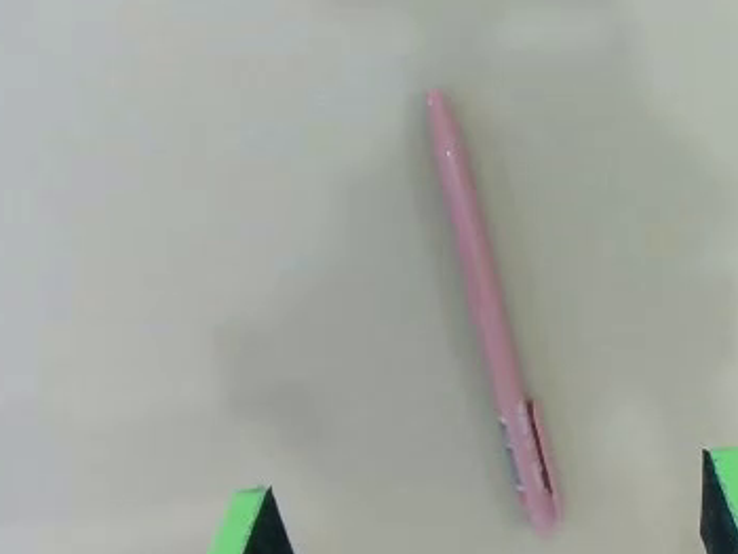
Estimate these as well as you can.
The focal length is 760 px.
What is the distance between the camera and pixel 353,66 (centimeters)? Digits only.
21.4
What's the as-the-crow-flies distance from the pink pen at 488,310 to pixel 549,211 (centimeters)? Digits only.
3.4
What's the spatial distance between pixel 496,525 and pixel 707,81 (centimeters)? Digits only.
15.6
